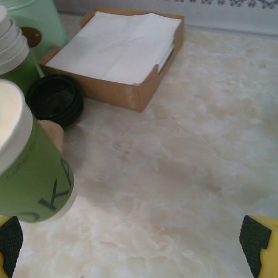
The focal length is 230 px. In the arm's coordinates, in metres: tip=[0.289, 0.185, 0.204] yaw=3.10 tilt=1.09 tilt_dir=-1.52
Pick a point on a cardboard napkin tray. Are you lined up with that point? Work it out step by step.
Cardboard napkin tray: pixel (119, 55)
Where the gripper would land if it went straight down: (159, 277)
Offset right in the image: about -0.042 m
Offset up in the image: about 0.340 m
Image right, in the arm's axes = (cos(yaw), sin(yaw)) = (cos(3.10), sin(3.10)) = (-0.999, 0.042)
Image up, in the arm's axes = (-sin(yaw), cos(yaw)) = (-0.042, -0.999)
Move = offset right * image right + offset up * image up = -0.042 * (-0.999, 0.042) + 0.340 * (-0.042, -0.999) = (0.028, -0.341) m
Goal = tip + move = (0.289, 0.185) + (0.028, -0.341) = (0.317, -0.156) m
Distance to move = sqrt(0.028^2 + (-0.341)^2) = 0.342 m
Lined up (within 0.02 m)? 0.342 >= 0.02, so no
